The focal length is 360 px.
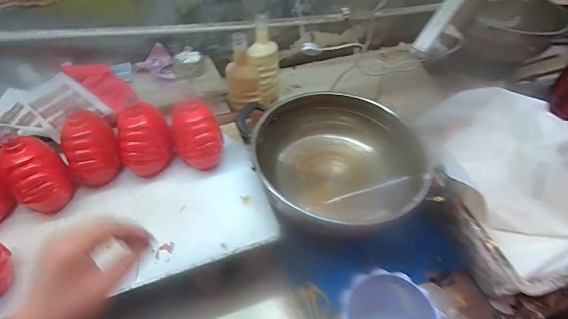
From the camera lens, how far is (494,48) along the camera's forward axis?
3.418 feet

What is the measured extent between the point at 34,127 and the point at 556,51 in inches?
63.68

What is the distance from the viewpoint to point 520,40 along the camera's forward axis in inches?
39.92

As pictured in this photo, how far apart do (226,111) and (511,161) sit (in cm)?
65.2

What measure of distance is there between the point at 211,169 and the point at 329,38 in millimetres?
672

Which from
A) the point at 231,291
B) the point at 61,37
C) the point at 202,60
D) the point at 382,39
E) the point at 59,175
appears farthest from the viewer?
the point at 382,39

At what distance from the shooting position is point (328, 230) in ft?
2.162

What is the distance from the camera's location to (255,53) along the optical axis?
90.2cm

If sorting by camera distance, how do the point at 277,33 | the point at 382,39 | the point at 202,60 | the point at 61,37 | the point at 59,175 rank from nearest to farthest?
the point at 59,175, the point at 61,37, the point at 202,60, the point at 277,33, the point at 382,39

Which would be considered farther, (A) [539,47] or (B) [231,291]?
(A) [539,47]

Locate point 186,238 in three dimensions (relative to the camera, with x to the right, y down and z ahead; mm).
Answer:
(-169, 138, 624)

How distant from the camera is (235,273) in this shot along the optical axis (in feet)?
2.210

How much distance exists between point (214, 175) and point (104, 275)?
0.405 metres

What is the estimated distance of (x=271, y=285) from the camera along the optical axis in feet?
2.238

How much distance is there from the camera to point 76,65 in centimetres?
90.1

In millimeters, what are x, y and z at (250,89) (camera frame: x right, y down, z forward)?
(-78, -163, 839)

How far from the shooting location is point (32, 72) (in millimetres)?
879

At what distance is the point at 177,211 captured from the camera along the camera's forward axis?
0.660 metres

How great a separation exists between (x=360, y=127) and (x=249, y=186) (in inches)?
11.67

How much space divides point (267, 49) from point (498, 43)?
672 mm

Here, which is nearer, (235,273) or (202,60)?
(235,273)

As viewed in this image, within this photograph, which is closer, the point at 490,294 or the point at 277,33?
the point at 490,294

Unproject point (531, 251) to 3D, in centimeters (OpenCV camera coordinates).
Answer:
(48.5, 18.1, 70.2)
